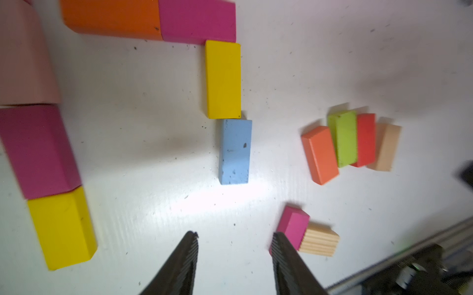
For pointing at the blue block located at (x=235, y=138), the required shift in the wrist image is up.
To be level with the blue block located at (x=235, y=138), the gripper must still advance 7.6 cm.
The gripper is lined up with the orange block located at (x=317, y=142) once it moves 8.9 cm to the right and 1.1 cm up.
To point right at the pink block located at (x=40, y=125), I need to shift 13.3 cm to the left and 5.0 cm up.
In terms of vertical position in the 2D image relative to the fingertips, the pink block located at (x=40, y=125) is further up.
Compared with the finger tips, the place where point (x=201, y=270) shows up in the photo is lower.
